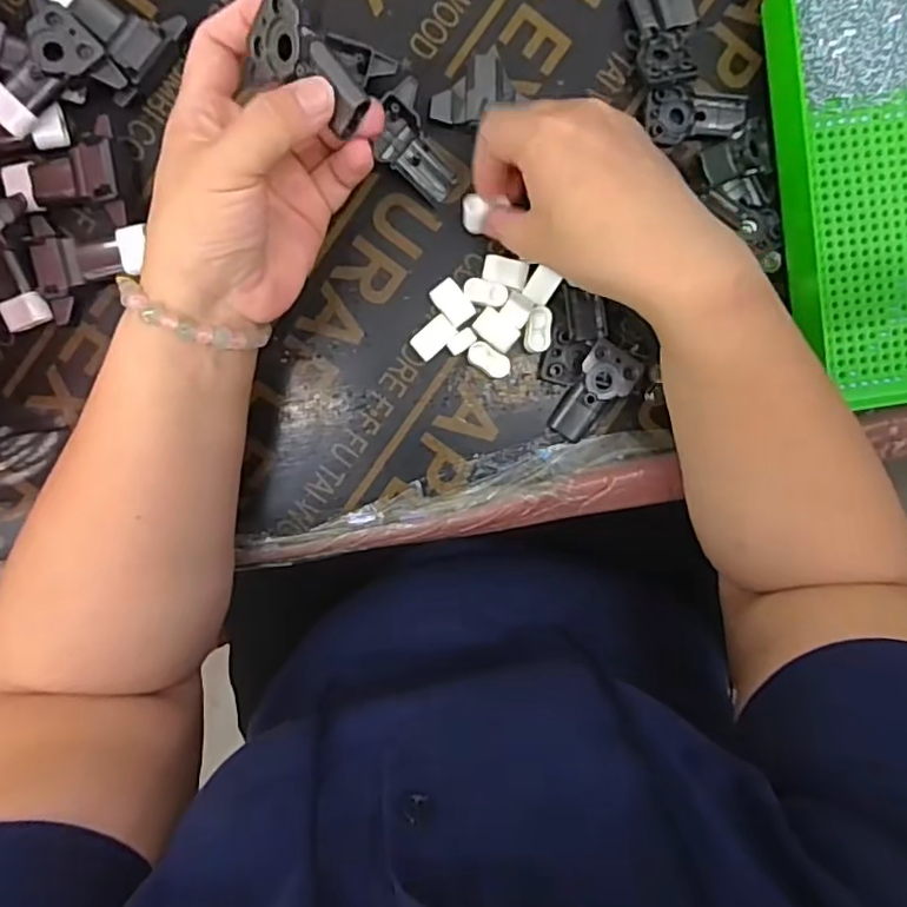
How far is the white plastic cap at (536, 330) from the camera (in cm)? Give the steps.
Endpoints: (538, 307), (536, 353)
Real span ≈ 2.8 cm
Apparent span = sqrt((538 - 536)^2 + (353 - 307)^2) = 46 px
Focal length ≈ 660 px
Depth = focal length * real span / apparent span = 660 * 2.8 / 46 = 40.2 cm
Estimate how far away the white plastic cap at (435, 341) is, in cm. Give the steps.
Endpoints: (416, 353), (449, 322)
Real span ≈ 2.7 cm
Apparent span = sqrt((449 - 416)^2 + (353 - 322)^2) = 45 px
Depth = focal length * real span / apparent span = 660 * 2.7 / 45 = 39.6 cm
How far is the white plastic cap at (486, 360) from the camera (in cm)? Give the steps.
Endpoints: (468, 347), (509, 373)
Real span ≈ 2.9 cm
Apparent span = sqrt((509 - 468)^2 + (373 - 347)^2) = 49 px
Depth = focal length * real span / apparent span = 660 * 2.9 / 49 = 39.1 cm
